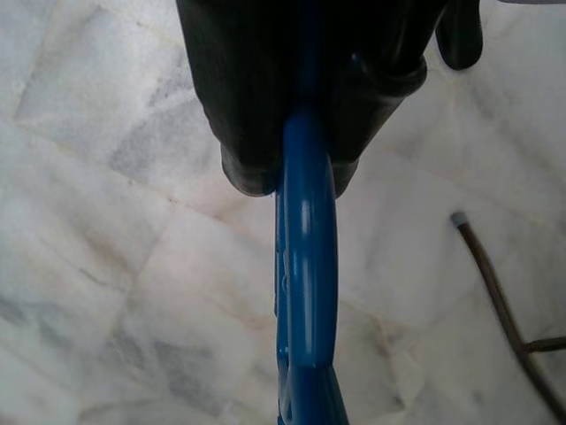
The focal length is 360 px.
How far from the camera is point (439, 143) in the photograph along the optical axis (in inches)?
25.67

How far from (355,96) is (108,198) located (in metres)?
0.717

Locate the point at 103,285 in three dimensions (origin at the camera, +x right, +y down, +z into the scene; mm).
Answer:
(-366, 159, 727)

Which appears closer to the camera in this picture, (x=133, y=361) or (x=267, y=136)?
(x=267, y=136)

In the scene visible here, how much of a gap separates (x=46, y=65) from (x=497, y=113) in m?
0.811

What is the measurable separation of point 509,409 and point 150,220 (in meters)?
0.877

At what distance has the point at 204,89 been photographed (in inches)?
2.50

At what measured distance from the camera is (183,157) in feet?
2.210

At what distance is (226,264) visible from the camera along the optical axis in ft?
2.330

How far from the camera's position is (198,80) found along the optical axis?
6.4cm

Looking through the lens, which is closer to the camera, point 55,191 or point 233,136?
point 233,136

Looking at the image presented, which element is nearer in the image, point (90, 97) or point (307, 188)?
point (307, 188)

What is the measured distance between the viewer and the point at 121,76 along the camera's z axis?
0.644m

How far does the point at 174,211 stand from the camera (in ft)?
2.274

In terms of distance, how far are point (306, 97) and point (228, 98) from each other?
16 millimetres

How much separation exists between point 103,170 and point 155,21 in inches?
11.23

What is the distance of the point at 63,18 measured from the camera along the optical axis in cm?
63.0

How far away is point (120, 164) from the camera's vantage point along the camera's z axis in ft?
2.215

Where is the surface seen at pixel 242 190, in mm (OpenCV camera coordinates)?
(-10, -4, 86)

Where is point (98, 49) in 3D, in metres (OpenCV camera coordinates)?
(-0.330, -0.282, 0.638)

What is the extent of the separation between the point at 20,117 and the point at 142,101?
9.05 inches
